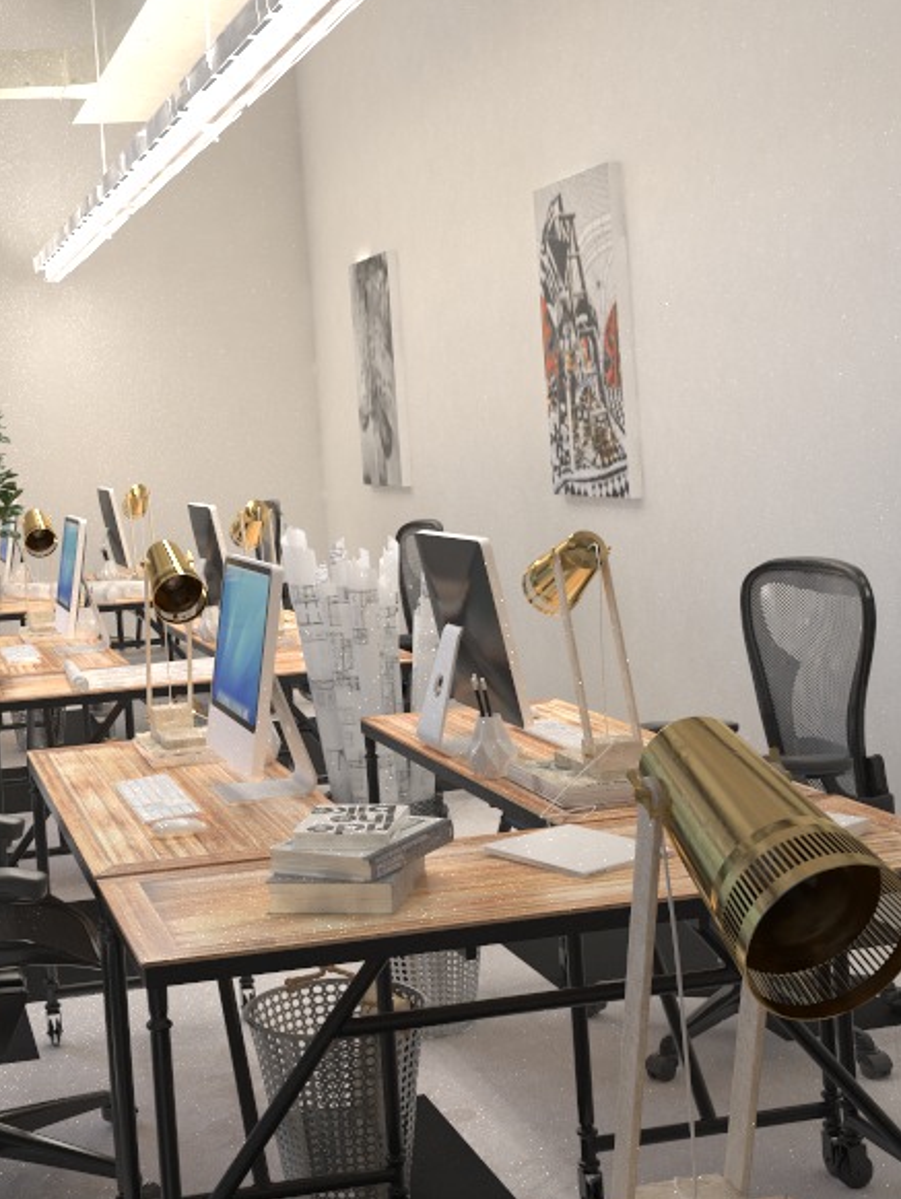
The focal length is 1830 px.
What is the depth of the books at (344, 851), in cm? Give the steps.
Edge pixels: (271, 865), (453, 838)
Actual size ≈ 29.5 cm
Size in the image = √((453 - 271)² + (865 - 838)²) = 184 px
Distance from the camera = focal length · actual size / size in the image = 1830 · 29.5 / 184 = 293.4 cm
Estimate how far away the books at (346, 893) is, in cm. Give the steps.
Edge pixels: (267, 890), (424, 872)
Actual size ≈ 25.2 cm
Size in the image = √((424 - 267)² + (890 - 872)²) = 158 px
Distance from the camera = focal length · actual size / size in the image = 1830 · 25.2 / 158 = 291.9 cm
